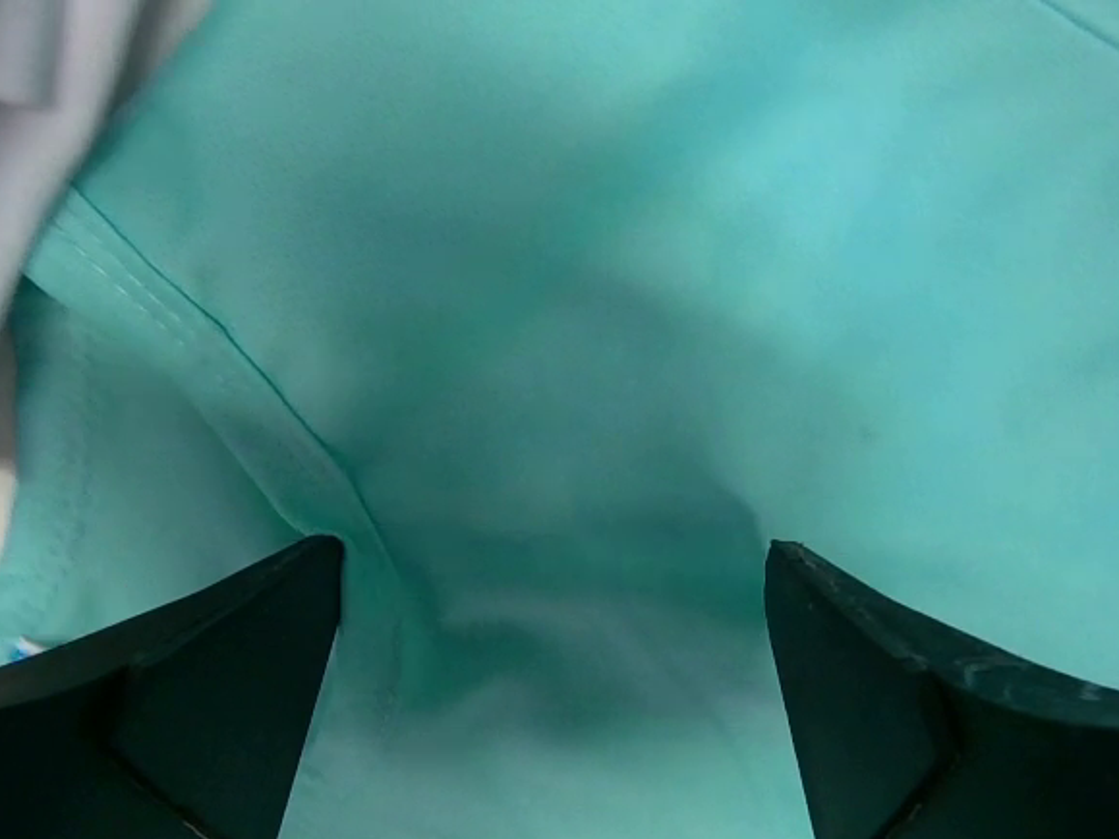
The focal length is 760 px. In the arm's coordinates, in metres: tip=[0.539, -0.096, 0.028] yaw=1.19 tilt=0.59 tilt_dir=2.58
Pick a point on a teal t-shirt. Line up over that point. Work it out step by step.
Teal t-shirt: pixel (559, 304)
Going straight down, the gripper lands at: (548, 550)
Gap right in the image ≈ 0.002 m
Gap up in the image ≈ 0.048 m
Image right, in the arm's axes = (cos(yaw), sin(yaw)) = (cos(1.19), sin(1.19)) = (0.372, 0.928)
Image up, in the arm's axes = (-sin(yaw), cos(yaw)) = (-0.928, 0.372)
Move = gap right × image right + gap up × image up = 0.002 × (0.372, 0.928) + 0.048 × (-0.928, 0.372) = (-0.044, 0.020) m
Goal = tip + move = (0.539, -0.096) + (-0.044, 0.020) = (0.495, -0.076) m
Length of the move = √((-0.044)² + 0.020²) = 0.048 m
Lined up before moving (within 0.02 m)? 0.048 ≥ 0.02, so no
